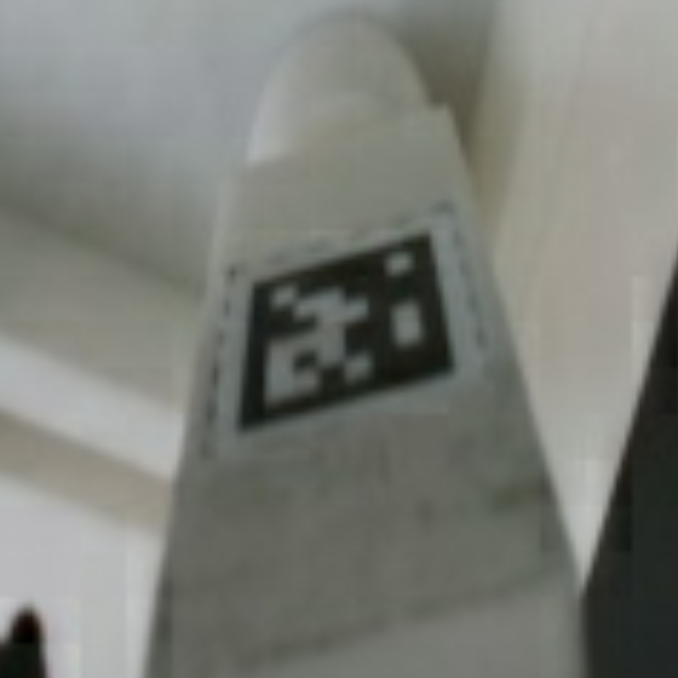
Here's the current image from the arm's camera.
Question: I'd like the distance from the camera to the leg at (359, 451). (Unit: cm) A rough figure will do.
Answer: 7 cm

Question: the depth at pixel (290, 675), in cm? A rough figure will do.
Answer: 6 cm

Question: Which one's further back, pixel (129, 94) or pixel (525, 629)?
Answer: pixel (129, 94)

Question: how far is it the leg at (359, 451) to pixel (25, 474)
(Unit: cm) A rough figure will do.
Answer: 8 cm

